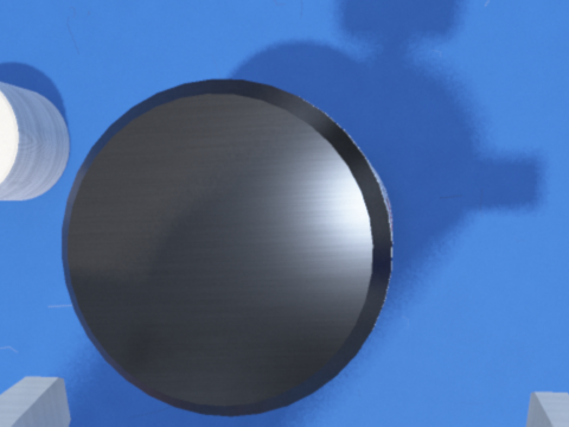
the cylinder at (12, 141) vertical alignment error from the tool axis, hand camera: 0.03 metres up.
jaw alignment to the can at (227, 247): 0.02 metres left, 0.02 metres up.
the cylinder at (12, 141) L/R of the jaws: Left.
point (311, 261) along-axis offset from the fingertips: 0.02 metres.
jaw tips to the cylinder at (12, 141) forward along the gripper's pointing direction: 0.11 metres.
in-plane offset from the gripper axis to point (311, 261): 0.00 metres right, 0.02 metres up.
